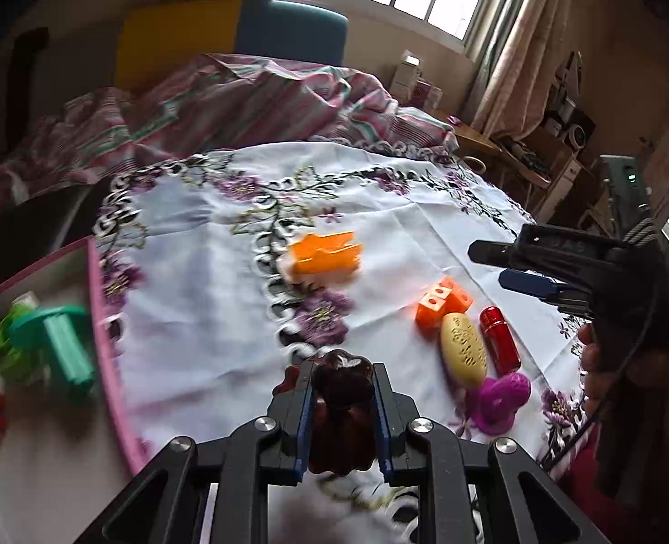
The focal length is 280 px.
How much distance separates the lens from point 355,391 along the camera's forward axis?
0.336ft

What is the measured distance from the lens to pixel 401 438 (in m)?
0.070

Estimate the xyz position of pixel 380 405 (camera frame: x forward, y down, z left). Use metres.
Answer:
(0.087, 0.045, -0.016)

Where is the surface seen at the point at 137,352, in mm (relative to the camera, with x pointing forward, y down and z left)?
(160, 54, 143)

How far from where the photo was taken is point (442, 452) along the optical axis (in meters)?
0.059

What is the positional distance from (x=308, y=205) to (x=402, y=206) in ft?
0.450

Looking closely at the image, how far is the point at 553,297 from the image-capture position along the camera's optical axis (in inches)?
7.27

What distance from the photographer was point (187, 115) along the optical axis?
0.477 m

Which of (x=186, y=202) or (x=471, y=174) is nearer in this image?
(x=186, y=202)

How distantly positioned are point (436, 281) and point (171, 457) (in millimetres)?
291

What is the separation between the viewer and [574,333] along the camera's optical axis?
300mm

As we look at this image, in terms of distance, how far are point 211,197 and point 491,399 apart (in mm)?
352

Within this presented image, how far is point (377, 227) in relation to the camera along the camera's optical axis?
33.7cm

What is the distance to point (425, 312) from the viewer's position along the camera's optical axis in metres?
0.240

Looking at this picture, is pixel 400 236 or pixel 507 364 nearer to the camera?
pixel 507 364

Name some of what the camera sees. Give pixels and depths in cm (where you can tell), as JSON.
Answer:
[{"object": "striped blanket", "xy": [252, 100], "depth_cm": 48.0}, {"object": "red cylinder", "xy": [499, 340], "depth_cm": 23.1}, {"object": "pink-rimmed tray", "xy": [98, 307]}, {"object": "orange cube block", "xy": [442, 303], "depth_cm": 24.1}, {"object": "embroidered tablecloth", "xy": [197, 306], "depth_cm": 20.4}]

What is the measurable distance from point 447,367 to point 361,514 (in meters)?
0.134
